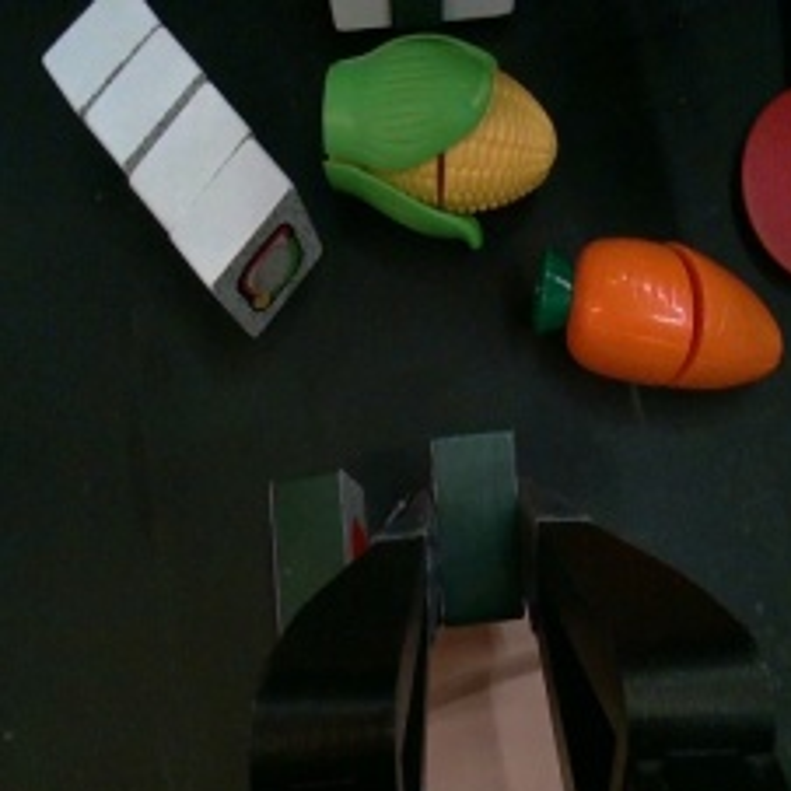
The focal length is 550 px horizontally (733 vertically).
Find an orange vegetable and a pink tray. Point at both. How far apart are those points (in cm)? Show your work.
Orange vegetable: at (666, 309), depth ≈ 17.1 cm
Pink tray: at (477, 754), depth ≈ 17.7 cm
Offset in the image plane ≈ 12.2 cm
Depth offset = 17.7 − 17.1 = 0.6 cm
Distance = √(offset in the image plane² + depth offset²) = √(12.2² + 0.6²) = 12.2 cm
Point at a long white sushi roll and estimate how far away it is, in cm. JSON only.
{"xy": [183, 159], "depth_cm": 17.0}
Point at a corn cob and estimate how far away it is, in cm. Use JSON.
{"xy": [439, 134], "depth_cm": 17.3}
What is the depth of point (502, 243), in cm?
20.6
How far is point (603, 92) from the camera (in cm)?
21.5
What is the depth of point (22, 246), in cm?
21.2
